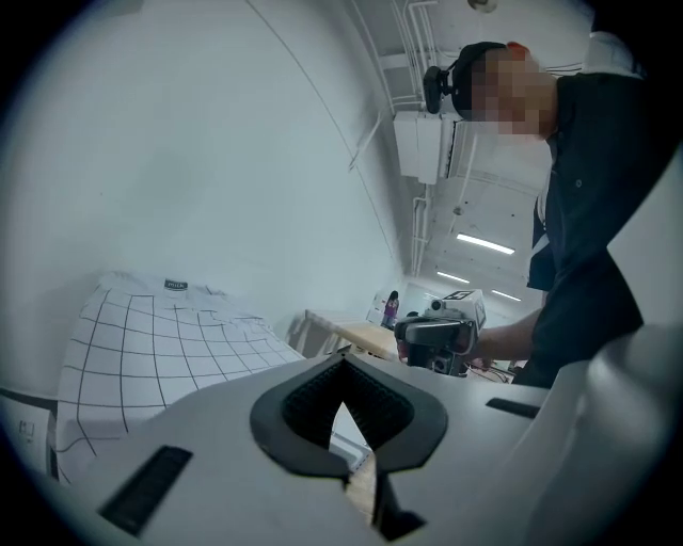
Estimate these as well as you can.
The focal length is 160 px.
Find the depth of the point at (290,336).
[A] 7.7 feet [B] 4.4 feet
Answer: B
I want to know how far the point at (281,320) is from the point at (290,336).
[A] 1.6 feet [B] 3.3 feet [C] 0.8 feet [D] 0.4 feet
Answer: C
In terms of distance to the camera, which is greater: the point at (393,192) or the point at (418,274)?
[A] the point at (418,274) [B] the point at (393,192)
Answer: A
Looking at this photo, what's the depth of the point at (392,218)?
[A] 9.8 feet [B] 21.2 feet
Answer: A
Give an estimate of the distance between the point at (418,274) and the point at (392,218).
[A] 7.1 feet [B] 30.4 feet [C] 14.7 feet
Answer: C
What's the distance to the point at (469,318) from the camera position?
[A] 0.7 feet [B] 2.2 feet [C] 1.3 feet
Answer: A
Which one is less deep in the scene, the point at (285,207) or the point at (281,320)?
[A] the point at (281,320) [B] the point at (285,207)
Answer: B
